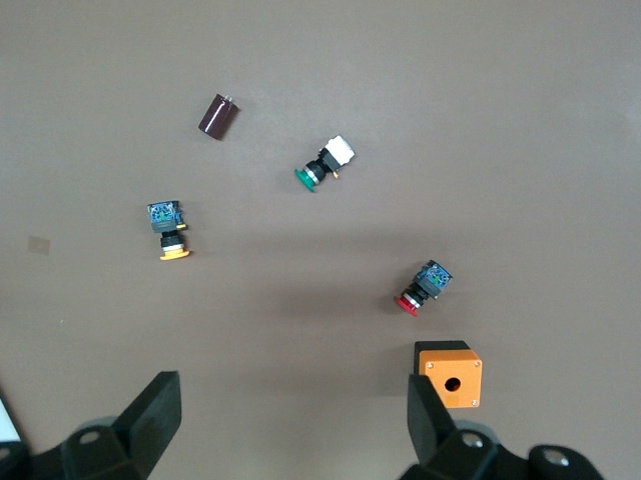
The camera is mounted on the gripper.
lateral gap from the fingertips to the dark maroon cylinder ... 4.5 in to the left
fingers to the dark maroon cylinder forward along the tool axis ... 14.0 in
